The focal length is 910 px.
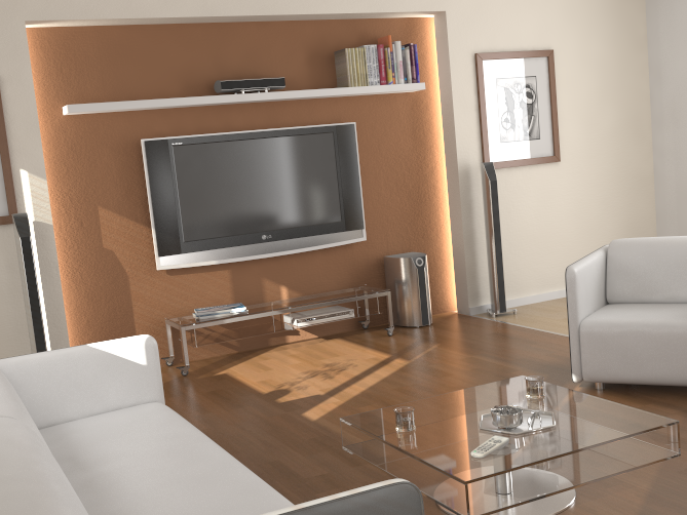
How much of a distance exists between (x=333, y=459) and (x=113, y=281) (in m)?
2.66

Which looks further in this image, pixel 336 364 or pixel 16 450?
pixel 336 364

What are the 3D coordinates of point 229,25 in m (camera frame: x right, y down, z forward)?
(-0.79, -1.61, 6.35)

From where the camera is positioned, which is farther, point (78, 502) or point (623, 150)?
point (623, 150)

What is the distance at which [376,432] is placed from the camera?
3.39 meters

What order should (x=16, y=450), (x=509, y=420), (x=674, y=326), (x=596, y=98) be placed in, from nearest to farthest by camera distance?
(x=16, y=450), (x=509, y=420), (x=674, y=326), (x=596, y=98)

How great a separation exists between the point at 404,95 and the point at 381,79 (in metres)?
0.34

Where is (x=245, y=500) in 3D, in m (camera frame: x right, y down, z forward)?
(-0.28, 0.70, 2.60)

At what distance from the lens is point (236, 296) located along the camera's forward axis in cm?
649

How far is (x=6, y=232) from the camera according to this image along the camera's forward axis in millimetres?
5557

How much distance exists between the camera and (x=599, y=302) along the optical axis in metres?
5.00

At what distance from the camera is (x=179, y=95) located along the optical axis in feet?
20.4

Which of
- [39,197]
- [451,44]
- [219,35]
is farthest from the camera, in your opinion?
[451,44]

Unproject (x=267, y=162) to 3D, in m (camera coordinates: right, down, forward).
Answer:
(-0.54, -0.67, 6.44)

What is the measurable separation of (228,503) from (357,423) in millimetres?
1005

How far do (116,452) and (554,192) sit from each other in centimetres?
501

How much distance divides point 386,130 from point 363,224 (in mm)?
752

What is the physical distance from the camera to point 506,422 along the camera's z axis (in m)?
3.24

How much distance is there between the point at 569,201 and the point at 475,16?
168cm

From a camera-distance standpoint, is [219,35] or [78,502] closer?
[78,502]

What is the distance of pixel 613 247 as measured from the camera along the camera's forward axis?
514cm

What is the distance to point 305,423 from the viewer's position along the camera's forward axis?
4.62 m

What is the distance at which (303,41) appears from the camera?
21.6ft
